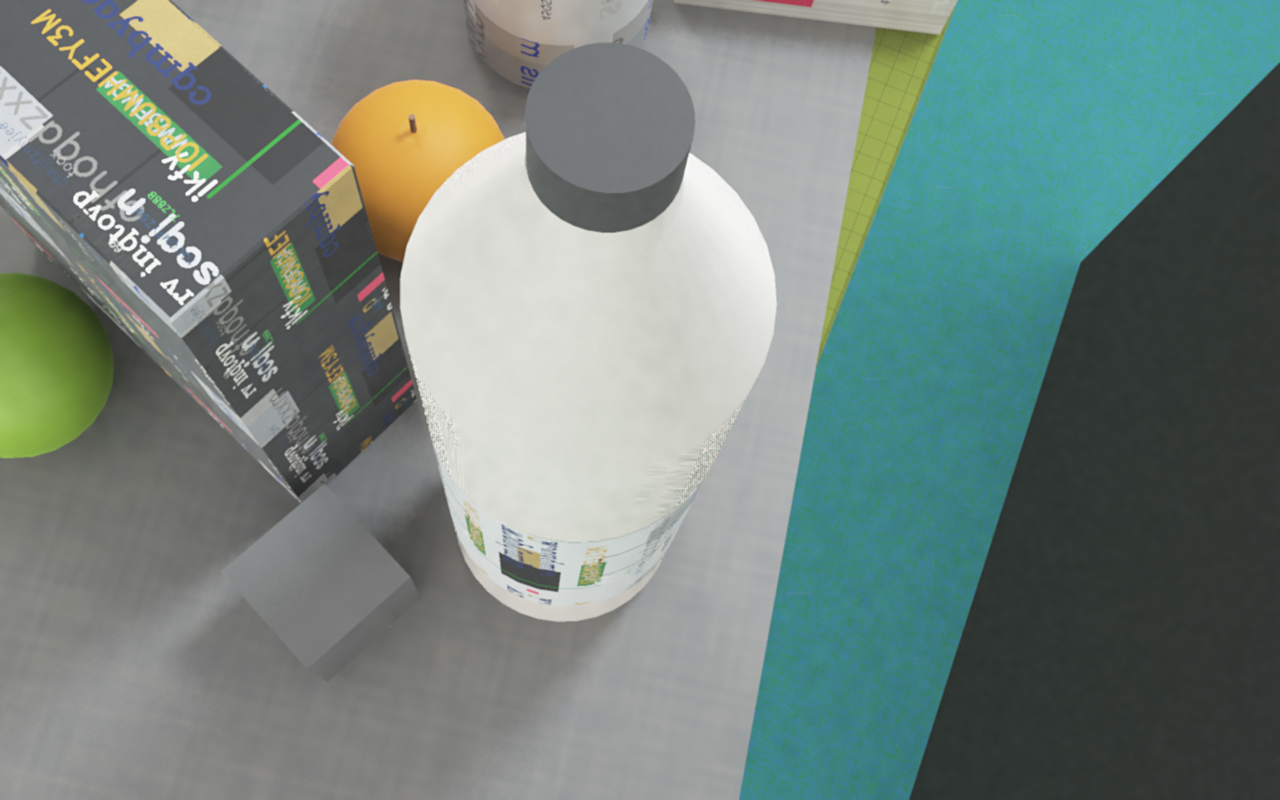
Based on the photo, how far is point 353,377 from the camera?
0.451 meters

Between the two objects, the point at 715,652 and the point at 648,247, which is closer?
the point at 648,247

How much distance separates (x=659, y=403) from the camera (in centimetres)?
27.6

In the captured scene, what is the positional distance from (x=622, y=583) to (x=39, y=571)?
231mm

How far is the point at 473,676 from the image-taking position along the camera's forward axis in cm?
49.7

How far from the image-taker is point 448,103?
0.501m

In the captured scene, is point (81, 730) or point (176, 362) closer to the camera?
point (176, 362)

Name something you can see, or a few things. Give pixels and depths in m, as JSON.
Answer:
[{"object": "box", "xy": [202, 226], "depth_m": 0.329}]

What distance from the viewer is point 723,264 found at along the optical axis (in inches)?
10.63

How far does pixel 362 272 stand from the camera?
0.392 m

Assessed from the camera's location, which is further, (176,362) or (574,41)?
(574,41)

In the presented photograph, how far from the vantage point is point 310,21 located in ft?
1.903

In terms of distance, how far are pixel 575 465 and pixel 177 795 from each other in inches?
11.03

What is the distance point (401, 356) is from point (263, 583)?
0.095 meters

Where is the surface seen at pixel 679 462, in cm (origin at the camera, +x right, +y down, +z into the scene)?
(0.9, 1.5, 30.1)

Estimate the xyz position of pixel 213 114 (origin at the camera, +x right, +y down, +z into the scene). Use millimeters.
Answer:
(-113, -75, 339)

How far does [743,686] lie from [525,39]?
280 millimetres

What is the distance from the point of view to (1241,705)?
2.327 feet
